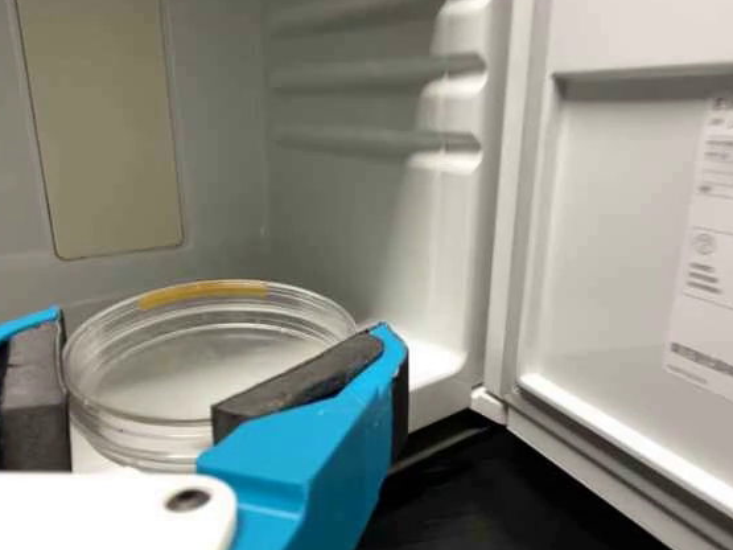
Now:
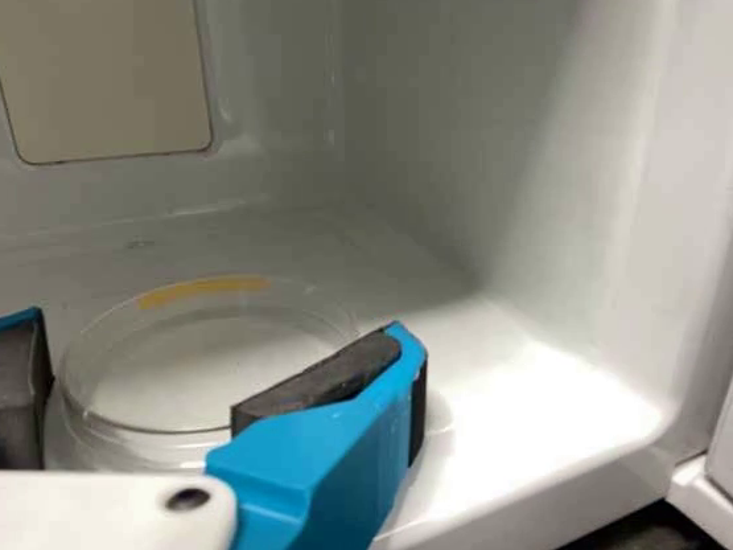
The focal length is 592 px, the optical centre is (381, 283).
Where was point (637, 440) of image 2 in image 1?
[447, 373]
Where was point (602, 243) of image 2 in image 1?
[423, 275]
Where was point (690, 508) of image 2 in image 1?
[480, 408]
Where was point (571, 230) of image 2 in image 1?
[408, 270]
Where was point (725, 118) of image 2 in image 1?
[461, 214]
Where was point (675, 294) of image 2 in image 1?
[455, 296]
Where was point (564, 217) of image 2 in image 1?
[404, 264]
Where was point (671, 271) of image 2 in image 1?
[452, 285]
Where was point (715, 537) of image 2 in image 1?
[492, 420]
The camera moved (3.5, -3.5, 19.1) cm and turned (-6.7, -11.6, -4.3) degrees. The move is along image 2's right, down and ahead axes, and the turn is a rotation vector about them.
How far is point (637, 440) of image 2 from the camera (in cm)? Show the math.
Same point in image 1: (447, 373)
Lens distortion: small
Without the rotation = (447, 373) rotated by (6.7, 11.6, 4.3) degrees = (567, 315)
Disparity in y = 315 - 440 = -125 px
Pixels from centre = 315 - 283 = 32 px
Depth = (focal length · move down - pixels from centre · move ahead) / disparity = (592 · (-3.5) - 32 · 19.1) / (-125) = (-2072 - 611.2) / (-125) = -2683.2 / (-125) = 21.5 cm
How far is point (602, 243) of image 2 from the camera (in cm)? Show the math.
Same point in image 1: (423, 275)
Lens distortion: small
Without the rotation = (423, 275) rotated by (6.7, 11.6, 4.3) degrees = (551, 212)
Disparity in x = 551 - 602 = -51 px
Pixels from centre = 551 - 381 = 170 px
Depth = (focal length · move right - pixels from centre · move ahead) / disparity = (592 · 3.5 - 170 · 19.1) / (-51) = (2072 - 3247) / (-51) = -1175 / (-51) = 23.0 cm
